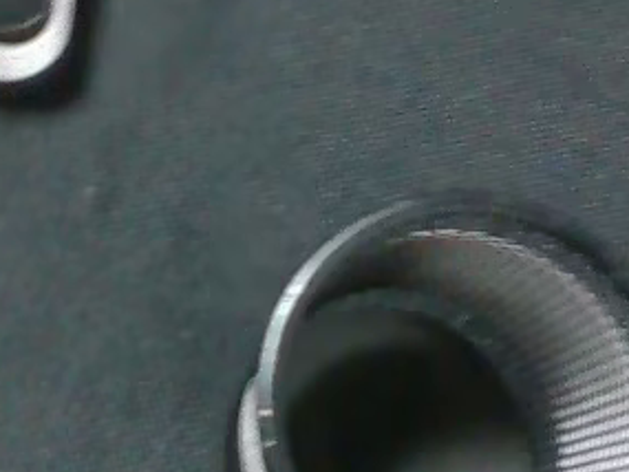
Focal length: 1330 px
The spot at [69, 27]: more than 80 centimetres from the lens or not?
no

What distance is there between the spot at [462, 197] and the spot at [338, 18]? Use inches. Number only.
4.9

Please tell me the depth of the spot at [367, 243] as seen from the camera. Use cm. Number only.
27.6

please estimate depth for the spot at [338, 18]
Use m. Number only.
0.389

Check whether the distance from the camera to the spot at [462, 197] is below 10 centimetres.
no

